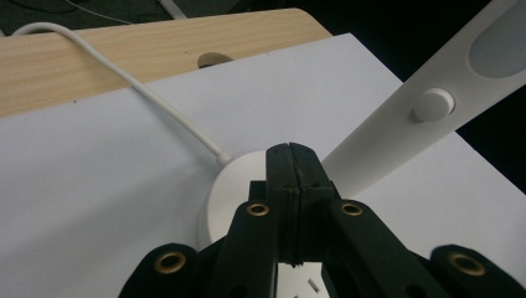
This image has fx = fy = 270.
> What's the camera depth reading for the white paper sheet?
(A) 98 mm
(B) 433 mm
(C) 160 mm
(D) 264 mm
C
